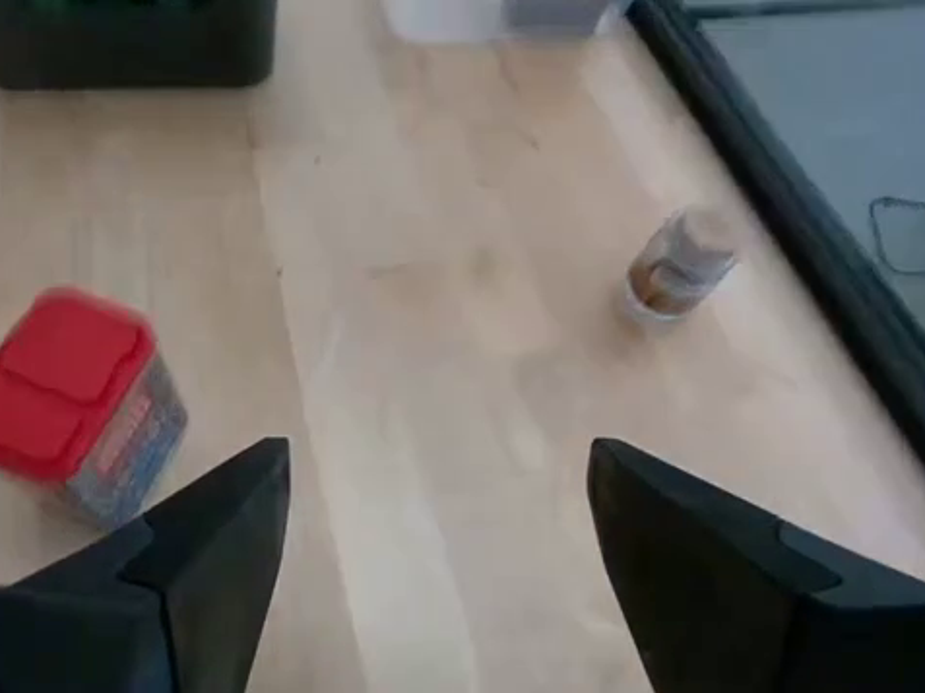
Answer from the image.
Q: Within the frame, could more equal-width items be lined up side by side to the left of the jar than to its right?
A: yes
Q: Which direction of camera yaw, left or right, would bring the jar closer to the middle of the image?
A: right
